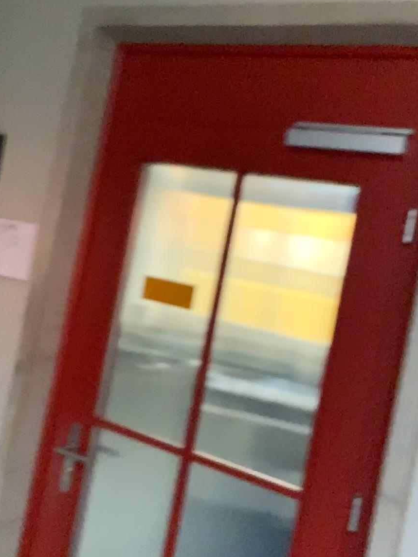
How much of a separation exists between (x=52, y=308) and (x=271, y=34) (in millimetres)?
1143

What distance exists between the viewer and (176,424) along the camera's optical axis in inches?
96.9

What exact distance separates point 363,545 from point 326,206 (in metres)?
0.91

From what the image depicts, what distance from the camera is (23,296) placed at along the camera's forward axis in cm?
269

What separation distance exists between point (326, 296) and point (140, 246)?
2.66 ft

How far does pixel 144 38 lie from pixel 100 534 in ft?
5.39

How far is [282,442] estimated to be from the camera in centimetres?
224

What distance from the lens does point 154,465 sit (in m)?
2.48

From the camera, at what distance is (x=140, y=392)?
264 cm

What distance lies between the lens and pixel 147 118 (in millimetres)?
2608

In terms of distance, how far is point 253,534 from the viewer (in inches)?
89.6

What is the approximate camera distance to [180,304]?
263cm

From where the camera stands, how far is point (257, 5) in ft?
7.61

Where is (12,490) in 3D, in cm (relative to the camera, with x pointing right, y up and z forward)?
(-67, -72, 266)

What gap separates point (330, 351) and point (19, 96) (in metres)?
1.48

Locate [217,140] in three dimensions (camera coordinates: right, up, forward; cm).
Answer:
(3, 44, 246)

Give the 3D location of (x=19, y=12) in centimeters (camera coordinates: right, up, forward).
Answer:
(-70, 99, 284)
